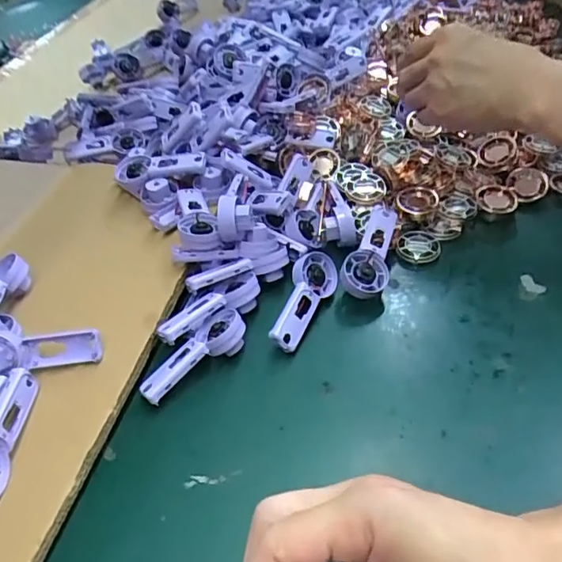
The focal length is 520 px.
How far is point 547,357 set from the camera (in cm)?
39.7

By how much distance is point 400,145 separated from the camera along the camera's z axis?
556 mm

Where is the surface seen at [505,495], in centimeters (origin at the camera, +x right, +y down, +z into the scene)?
(13.9, 13.3, 32.2)

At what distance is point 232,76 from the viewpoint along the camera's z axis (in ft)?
2.008

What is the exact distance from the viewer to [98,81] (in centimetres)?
78.7

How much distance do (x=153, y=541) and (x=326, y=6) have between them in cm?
68.4

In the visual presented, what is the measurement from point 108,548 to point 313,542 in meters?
0.185

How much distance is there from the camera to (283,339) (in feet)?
1.339

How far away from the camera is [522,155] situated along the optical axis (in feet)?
1.823

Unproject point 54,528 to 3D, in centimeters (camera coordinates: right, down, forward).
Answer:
(-13.8, 15.1, 31.8)

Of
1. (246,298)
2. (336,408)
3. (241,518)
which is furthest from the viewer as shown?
(246,298)

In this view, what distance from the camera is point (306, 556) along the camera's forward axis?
19.5cm

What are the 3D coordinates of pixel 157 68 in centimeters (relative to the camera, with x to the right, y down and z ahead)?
(-19.0, -32.6, 80.0)

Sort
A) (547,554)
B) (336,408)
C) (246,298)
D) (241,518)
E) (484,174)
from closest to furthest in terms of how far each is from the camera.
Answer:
(547,554) → (241,518) → (336,408) → (246,298) → (484,174)

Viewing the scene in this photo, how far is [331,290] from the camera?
18.14 inches

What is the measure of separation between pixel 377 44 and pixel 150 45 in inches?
14.30

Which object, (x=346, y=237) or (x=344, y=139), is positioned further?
(x=344, y=139)

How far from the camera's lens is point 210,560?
31.4 centimetres

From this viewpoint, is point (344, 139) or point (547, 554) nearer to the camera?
point (547, 554)

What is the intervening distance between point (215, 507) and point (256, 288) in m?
0.175

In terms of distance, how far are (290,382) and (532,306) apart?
208mm

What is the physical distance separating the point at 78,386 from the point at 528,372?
0.333 m

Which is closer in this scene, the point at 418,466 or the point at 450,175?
the point at 418,466
